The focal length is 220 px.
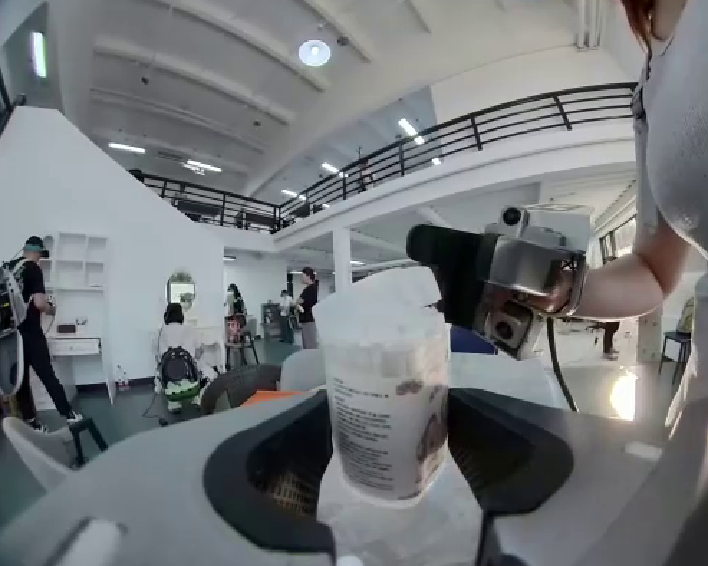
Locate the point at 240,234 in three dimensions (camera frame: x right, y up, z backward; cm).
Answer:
(-260.2, 108.7, -473.0)

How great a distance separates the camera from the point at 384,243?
5.607 meters

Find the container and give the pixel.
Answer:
[387,400]

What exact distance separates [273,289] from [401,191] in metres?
4.815

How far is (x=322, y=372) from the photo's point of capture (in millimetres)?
964

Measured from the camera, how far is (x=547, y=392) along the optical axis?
1.330 ft

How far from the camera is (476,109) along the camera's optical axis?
2491 millimetres

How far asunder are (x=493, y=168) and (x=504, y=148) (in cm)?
29.9

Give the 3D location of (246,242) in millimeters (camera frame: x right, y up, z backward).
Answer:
(-2505, 939, -4842)

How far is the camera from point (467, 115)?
7.980 feet

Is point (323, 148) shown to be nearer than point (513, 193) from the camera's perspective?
No

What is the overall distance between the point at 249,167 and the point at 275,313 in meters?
5.185

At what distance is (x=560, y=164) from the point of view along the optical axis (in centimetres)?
165.4

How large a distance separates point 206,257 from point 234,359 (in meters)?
1.633

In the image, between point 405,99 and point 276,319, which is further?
point 276,319

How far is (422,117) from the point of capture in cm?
499.3

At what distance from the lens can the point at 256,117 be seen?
4.985 m
